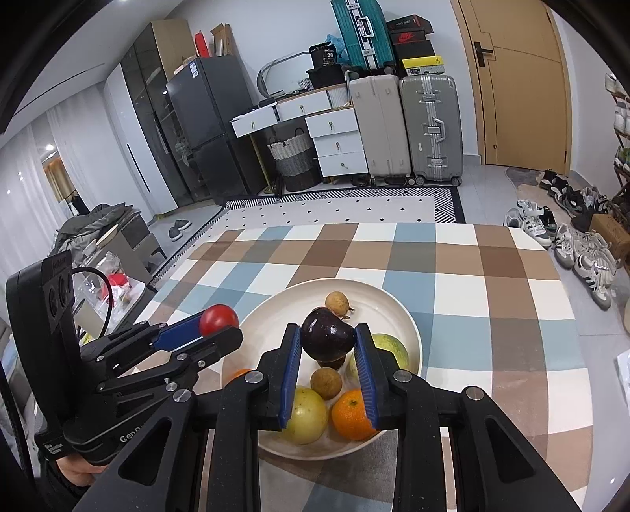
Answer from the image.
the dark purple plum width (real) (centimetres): 2.9
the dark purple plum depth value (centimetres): 12.3
